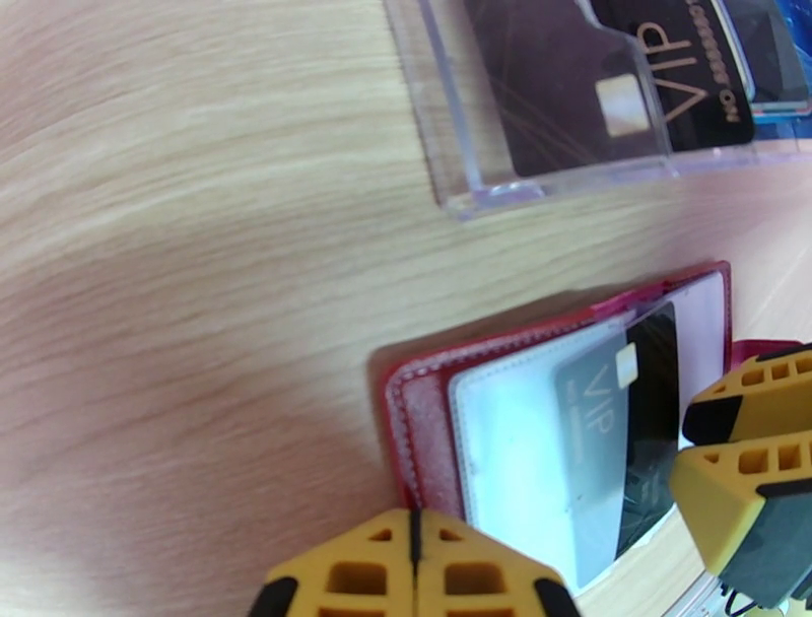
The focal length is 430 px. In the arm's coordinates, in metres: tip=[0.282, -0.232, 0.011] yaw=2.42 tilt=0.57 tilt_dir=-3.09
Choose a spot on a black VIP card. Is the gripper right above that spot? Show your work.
Black VIP card: pixel (680, 35)
Going straight down, the gripper lands at: (409, 516)
Offset right in the picture ≈ 0.027 m
Offset up in the picture ≈ 0.101 m
Picture right, in the arm's axes = (cos(yaw), sin(yaw)) = (cos(2.42), sin(2.42)) = (-0.751, 0.661)
Picture up, in the arm's axes = (-sin(yaw), cos(yaw)) = (-0.661, -0.751)
Move = offset right · picture right + offset up · picture up = 0.027 · (-0.751, 0.661) + 0.101 · (-0.661, -0.751) = (-0.087, -0.058) m
New position = tip + move = (0.282, -0.232) + (-0.087, -0.058) = (0.195, -0.290) m
Distance to move = √((-0.087)² + (-0.058)²) = 0.105 m
Lined up (within 0.02 m)? 0.105 ≥ 0.02, so no
